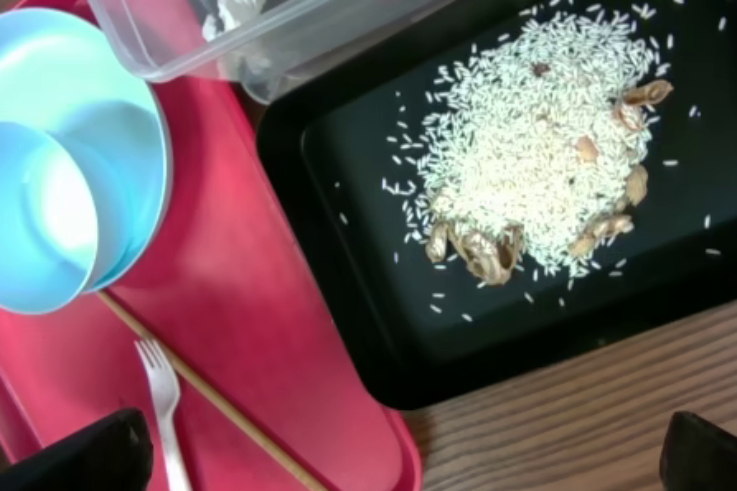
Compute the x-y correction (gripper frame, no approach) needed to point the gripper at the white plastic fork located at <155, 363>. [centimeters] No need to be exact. left: 17, then down: 16
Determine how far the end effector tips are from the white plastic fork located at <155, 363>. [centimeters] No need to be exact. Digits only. 33
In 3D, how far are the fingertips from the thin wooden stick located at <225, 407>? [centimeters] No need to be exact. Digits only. 31
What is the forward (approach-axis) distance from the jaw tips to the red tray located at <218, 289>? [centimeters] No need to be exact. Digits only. 24
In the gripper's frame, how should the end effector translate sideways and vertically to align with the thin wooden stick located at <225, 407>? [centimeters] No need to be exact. left: 12, then down: 18
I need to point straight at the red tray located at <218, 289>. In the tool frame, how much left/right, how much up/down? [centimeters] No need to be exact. left: 13, then down: 11
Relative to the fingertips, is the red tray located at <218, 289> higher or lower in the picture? higher
